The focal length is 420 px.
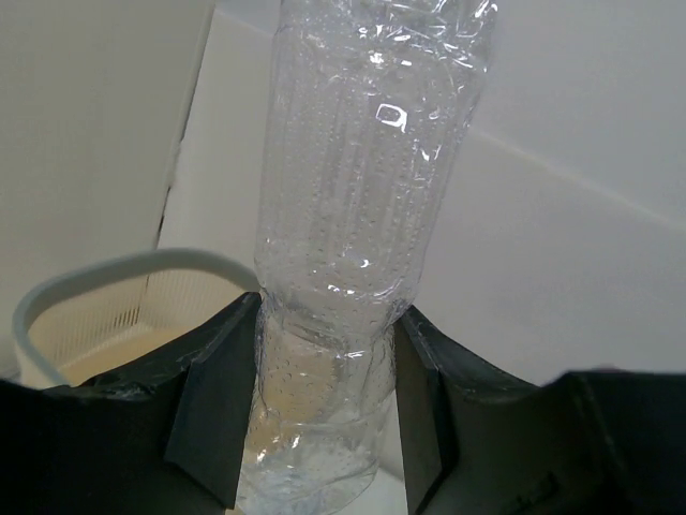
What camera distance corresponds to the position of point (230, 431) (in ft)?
0.36

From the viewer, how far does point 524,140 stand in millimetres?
508

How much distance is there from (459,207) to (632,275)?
0.22 meters

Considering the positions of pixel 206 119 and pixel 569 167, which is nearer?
pixel 569 167

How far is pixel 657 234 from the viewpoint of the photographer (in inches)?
19.01

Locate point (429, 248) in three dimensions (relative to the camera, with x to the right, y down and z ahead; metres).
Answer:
(0.121, -0.018, 0.589)

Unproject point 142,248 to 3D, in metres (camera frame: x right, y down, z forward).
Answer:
(-0.357, -0.023, 0.745)

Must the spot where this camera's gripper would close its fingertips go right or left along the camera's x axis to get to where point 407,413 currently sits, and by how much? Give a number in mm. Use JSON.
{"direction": "right", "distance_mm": 23}

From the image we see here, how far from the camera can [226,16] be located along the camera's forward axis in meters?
0.61

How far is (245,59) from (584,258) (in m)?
0.54

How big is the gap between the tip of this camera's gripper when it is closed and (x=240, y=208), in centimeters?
56.9

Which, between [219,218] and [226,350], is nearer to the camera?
[226,350]

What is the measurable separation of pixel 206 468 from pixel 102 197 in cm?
61.6

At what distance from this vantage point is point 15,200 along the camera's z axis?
0.48 metres

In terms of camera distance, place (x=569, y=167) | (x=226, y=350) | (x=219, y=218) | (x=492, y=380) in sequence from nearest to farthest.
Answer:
(x=492, y=380) → (x=226, y=350) → (x=569, y=167) → (x=219, y=218)

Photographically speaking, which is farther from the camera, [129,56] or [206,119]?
[206,119]

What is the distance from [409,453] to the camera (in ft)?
0.35

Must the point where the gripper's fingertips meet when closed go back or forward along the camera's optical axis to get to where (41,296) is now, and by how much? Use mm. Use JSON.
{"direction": "forward", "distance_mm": 180}

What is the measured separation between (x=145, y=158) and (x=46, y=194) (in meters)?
0.16

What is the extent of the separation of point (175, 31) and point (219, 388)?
24.37 inches

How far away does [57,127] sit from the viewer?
0.48 m

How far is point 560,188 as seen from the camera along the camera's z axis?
508 millimetres

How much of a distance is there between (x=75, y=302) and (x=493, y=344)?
0.51 metres

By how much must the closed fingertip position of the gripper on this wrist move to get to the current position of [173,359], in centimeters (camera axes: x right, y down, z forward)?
(-3.0, 0.4, -6.1)

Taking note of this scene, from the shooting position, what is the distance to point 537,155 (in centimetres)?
50.7

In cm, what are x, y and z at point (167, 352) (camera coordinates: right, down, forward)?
(-3.9, 2.0, 9.3)

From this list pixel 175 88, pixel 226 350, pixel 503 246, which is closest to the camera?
pixel 226 350
